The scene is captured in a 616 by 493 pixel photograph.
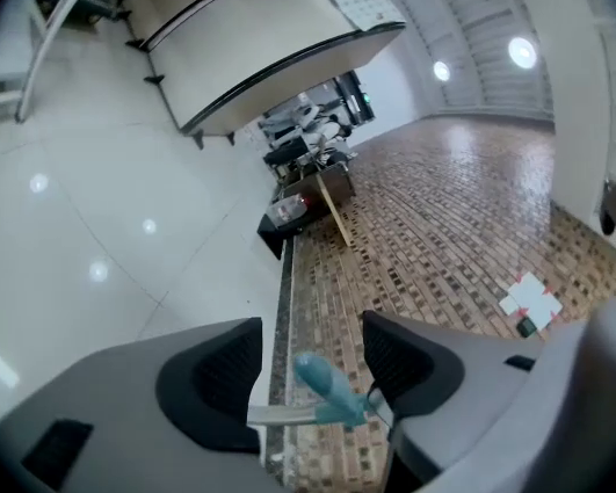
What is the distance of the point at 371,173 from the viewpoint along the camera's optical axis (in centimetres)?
257.3

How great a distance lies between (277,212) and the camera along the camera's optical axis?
1.857 meters

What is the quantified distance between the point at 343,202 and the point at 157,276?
212.8 cm

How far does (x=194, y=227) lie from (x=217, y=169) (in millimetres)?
664

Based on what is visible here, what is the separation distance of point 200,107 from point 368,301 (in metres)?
1.676

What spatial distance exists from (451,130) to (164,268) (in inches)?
184.08

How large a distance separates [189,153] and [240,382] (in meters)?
1.369

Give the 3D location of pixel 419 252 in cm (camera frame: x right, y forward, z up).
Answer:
(79.2, 112.2, -5.1)

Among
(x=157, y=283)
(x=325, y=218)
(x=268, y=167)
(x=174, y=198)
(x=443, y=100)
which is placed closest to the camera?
(x=157, y=283)

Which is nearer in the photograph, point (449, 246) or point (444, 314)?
point (444, 314)

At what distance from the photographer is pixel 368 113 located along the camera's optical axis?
174.73 inches

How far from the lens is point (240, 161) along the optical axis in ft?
5.677

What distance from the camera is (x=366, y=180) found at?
2483 mm

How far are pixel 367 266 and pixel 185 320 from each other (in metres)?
1.166

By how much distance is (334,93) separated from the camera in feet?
13.662

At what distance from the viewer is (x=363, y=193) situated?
7.197ft

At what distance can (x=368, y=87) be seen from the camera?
396.9 centimetres

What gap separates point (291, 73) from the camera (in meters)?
0.889

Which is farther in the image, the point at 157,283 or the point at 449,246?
the point at 449,246

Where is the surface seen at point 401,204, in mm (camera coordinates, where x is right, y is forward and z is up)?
(957, 1615, 417)

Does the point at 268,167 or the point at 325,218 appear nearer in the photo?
the point at 325,218

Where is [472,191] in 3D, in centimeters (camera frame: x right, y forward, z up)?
(153.6, 120.9, 48.2)

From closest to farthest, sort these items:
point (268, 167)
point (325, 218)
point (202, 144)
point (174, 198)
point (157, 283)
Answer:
point (157, 283)
point (174, 198)
point (202, 144)
point (325, 218)
point (268, 167)
